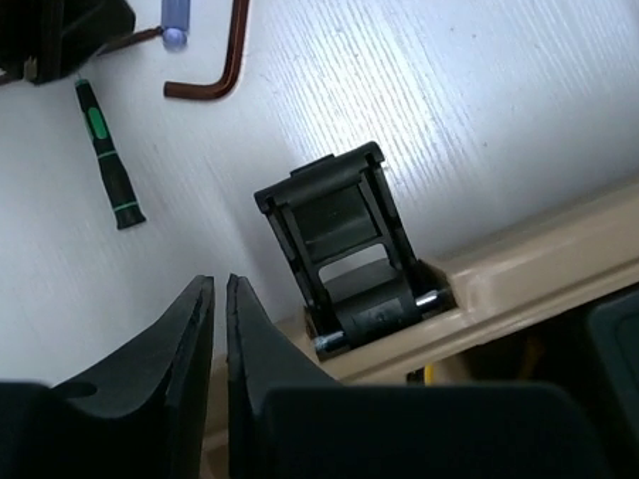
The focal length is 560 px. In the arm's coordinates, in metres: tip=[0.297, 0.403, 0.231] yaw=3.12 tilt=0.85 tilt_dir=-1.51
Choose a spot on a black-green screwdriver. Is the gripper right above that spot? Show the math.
Black-green screwdriver: at (116, 179)
Spot straight below the gripper: (263, 239)
Error right in the picture ~ -0.093 m
Error up in the picture ~ 0.038 m
Picture right, in the arm's axes = (cos(yaw), sin(yaw)) = (cos(3.12), sin(3.12)) = (-1.000, 0.022)
Picture up, in the arm's axes = (-sin(yaw), cos(yaw)) = (-0.022, -1.000)
Move = error right * picture right + error up * picture up = -0.093 * (-1.000, 0.022) + 0.038 * (-0.022, -1.000) = (0.092, -0.040) m
New position = tip + move = (0.297, 0.403) + (0.092, -0.040) = (0.389, 0.363) m
Distance to move = sqrt(0.092**2 + (-0.040)**2) = 0.100 m
Lined up (within 0.02 m)? 0.100 >= 0.02, so no
